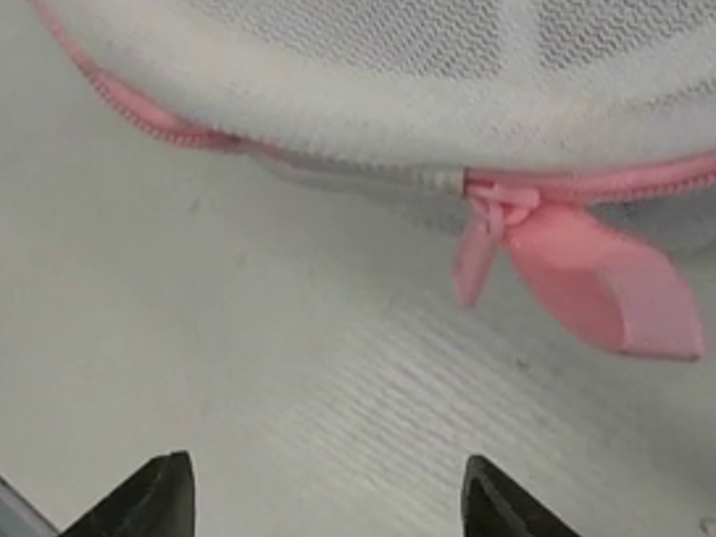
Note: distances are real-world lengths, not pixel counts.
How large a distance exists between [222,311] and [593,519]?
0.122m

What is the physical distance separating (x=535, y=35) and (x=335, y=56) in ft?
0.075

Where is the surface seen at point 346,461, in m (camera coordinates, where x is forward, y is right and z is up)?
(0.280, -0.003, -0.053)

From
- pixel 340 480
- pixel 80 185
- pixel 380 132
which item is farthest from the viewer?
pixel 80 185

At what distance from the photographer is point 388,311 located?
0.280 metres

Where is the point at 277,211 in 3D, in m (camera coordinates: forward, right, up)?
(0.300, -0.023, 0.016)

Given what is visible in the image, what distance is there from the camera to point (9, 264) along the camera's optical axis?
13.71 inches

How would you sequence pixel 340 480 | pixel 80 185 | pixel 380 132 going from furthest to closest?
pixel 80 185, pixel 340 480, pixel 380 132

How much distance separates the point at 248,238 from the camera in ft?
0.996

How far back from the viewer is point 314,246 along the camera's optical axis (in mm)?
293

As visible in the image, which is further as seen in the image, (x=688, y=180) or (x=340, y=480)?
(x=340, y=480)

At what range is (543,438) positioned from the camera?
25.6cm

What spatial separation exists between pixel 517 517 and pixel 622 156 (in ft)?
0.142

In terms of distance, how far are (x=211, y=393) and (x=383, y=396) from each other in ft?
0.185

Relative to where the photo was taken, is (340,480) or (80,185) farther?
(80,185)

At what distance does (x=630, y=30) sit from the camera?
11.8 centimetres

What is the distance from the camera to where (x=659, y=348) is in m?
0.114

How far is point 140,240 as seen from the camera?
1.060ft

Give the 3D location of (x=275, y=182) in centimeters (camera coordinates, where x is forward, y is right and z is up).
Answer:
(30.3, -2.4, 2.4)

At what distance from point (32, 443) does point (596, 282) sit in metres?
0.261

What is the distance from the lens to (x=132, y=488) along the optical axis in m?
0.135

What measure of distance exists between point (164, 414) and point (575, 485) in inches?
4.98
